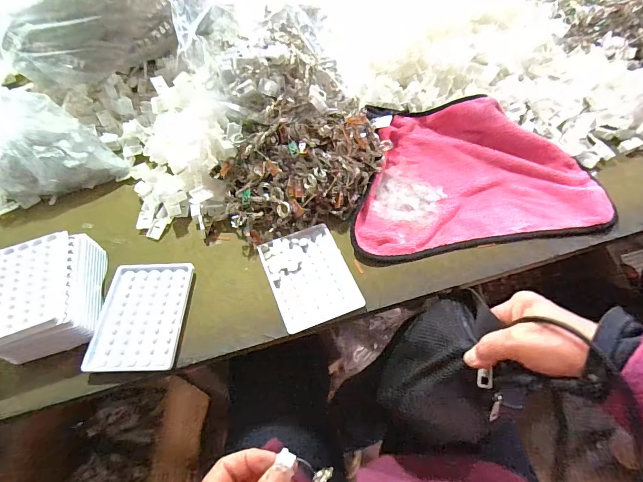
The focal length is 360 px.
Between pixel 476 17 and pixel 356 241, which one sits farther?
pixel 476 17

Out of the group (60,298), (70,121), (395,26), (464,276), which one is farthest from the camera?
(395,26)

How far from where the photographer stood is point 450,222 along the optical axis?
0.480 metres

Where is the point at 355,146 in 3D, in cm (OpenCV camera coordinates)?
(4.6, -12.9, 49.4)

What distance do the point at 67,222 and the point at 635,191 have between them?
0.786 metres

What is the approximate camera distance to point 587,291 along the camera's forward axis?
1.088 m

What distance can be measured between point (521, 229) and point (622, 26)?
427 millimetres

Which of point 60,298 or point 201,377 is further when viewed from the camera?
point 201,377

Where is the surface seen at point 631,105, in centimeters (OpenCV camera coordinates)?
(45.2, -19.8, 53.0)

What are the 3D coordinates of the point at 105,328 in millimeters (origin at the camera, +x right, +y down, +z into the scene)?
(-242, 98, 407)

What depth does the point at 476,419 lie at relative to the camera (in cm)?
44.9

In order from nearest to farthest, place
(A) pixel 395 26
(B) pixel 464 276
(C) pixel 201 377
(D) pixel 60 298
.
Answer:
(D) pixel 60 298, (B) pixel 464 276, (A) pixel 395 26, (C) pixel 201 377

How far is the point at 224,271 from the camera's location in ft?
1.491

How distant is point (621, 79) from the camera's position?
0.559m

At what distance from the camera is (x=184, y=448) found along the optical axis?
898mm

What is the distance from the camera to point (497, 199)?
0.501 meters

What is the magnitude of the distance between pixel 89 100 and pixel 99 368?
0.452 meters

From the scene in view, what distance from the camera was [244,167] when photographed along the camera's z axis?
490 millimetres

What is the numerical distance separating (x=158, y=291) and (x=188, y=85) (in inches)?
13.09

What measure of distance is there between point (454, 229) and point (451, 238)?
15mm

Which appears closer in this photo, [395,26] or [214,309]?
[214,309]

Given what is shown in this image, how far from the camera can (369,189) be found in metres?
0.506

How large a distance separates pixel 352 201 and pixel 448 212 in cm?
12.9
